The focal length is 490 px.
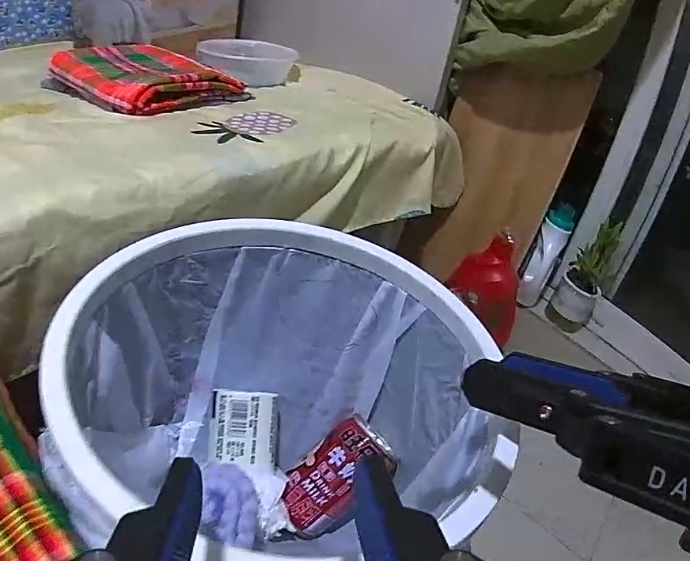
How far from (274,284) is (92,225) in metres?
0.263

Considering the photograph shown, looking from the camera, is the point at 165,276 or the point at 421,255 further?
the point at 421,255

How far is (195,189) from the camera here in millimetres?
565

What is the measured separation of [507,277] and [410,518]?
0.945 m

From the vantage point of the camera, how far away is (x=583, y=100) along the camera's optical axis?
0.870m

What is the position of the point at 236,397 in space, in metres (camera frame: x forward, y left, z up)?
(0.309, 0.070, -0.077)

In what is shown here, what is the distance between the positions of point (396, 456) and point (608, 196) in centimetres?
89.4

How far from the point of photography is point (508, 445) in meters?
0.214

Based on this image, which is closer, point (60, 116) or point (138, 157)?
point (138, 157)

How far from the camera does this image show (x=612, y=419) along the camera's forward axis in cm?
11.6

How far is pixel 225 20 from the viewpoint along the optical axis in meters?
1.139

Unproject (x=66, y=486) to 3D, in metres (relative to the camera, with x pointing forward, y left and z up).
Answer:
(0.147, 0.101, -0.074)

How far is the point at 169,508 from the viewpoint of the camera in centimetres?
8.7

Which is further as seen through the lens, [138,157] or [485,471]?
[138,157]

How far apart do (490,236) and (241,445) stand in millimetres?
898

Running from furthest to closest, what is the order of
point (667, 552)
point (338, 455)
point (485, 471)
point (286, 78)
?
point (286, 78)
point (667, 552)
point (338, 455)
point (485, 471)

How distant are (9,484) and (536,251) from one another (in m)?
1.062

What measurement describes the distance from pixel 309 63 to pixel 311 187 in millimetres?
623

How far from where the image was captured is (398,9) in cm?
96.9

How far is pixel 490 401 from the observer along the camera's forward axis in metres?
0.171

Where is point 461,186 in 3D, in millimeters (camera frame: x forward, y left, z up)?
(1073, -265, 215)

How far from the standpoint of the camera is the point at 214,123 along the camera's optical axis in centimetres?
72.6

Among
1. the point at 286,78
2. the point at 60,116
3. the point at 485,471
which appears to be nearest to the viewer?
the point at 485,471
